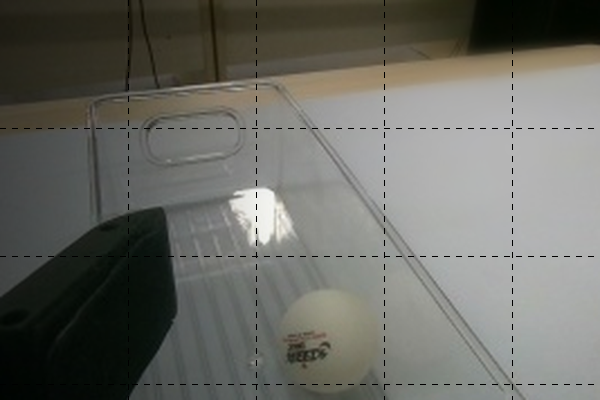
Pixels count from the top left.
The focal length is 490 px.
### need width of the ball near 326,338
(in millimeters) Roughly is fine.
36 mm

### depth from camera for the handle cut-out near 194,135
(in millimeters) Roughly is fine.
275 mm

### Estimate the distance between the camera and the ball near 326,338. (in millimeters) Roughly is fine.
179 mm

